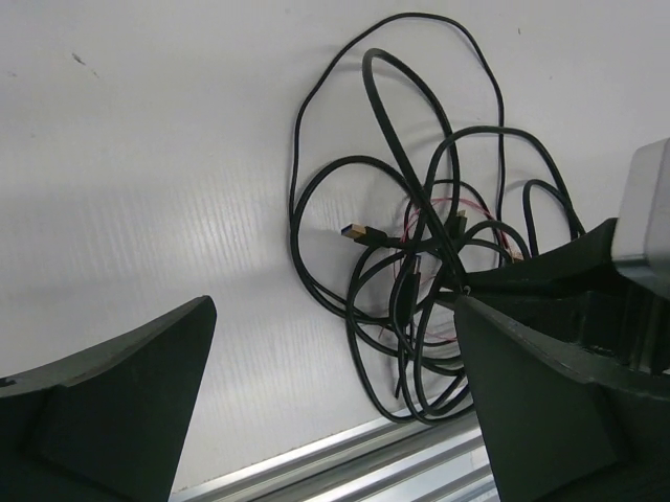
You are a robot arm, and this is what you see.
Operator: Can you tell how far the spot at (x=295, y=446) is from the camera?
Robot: The depth is 0.304 metres.
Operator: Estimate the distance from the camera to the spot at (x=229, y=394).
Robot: Roughly 0.283 metres from the viewpoint.
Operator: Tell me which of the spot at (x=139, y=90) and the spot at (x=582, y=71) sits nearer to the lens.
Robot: The spot at (x=139, y=90), it seems.
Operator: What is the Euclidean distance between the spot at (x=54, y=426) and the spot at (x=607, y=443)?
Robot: Around 0.090 metres.
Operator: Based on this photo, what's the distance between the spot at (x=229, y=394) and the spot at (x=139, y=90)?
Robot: About 0.205 metres, straight-line.
